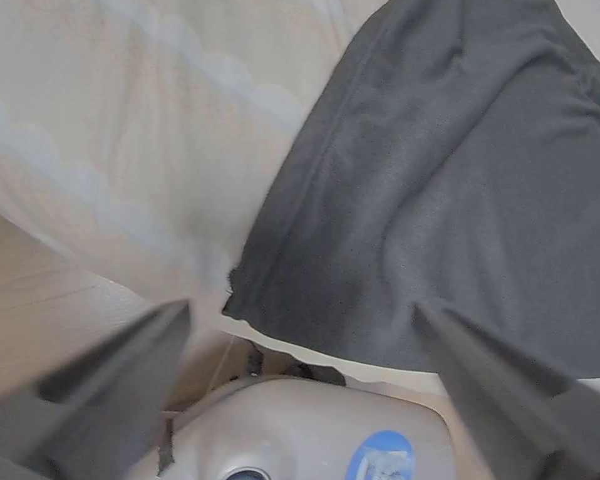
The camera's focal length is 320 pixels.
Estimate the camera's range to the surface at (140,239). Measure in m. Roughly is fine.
0.12m
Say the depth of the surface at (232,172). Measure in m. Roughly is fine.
0.13m
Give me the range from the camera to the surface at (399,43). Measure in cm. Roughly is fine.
16cm
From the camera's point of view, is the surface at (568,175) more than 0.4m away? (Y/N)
N
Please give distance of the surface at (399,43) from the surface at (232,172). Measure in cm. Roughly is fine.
12cm
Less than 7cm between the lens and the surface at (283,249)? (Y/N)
N
